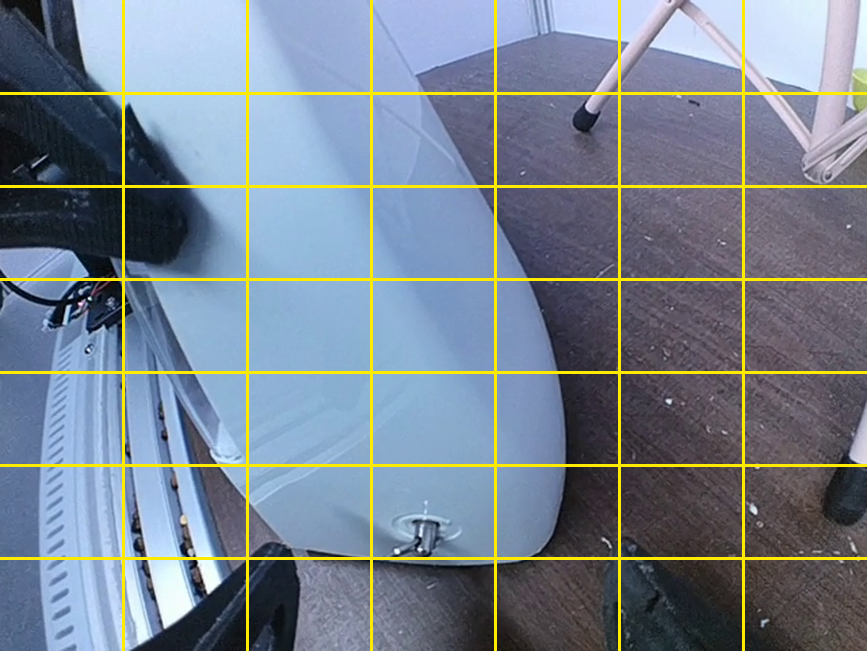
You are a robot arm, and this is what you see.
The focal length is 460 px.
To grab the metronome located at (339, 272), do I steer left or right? Left.
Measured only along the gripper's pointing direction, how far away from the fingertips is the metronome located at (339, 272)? 10 millimetres.
